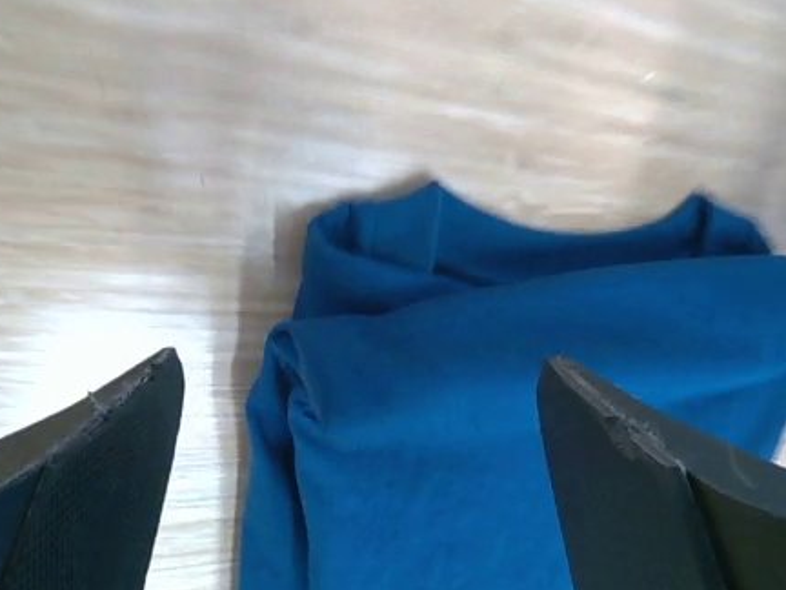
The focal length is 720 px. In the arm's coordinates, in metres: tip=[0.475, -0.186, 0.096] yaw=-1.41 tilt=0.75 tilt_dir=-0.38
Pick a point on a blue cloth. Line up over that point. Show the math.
Blue cloth: pixel (406, 576)
Going straight down, the gripper lands at: (249, 276)
Offset right in the picture ≈ 0.044 m
Offset up in the picture ≈ -0.107 m
Picture right, in the arm's axes = (cos(yaw), sin(yaw)) = (cos(-1.41), sin(-1.41)) = (0.160, -0.987)
Picture up, in the arm's axes = (-sin(yaw), cos(yaw)) = (0.987, 0.160)
Move = offset right * picture right + offset up * picture up = 0.044 * (0.160, -0.987) + (-0.107) * (0.987, 0.160) = (-0.099, -0.061) m
Target = tip + move = (0.475, -0.186) + (-0.099, -0.061) = (0.376, -0.247) m
Distance to move = sqrt((-0.099)^2 + (-0.061)^2) = 0.116 m
Already lined up (within 0.02 m)? 0.116 >= 0.02, so no
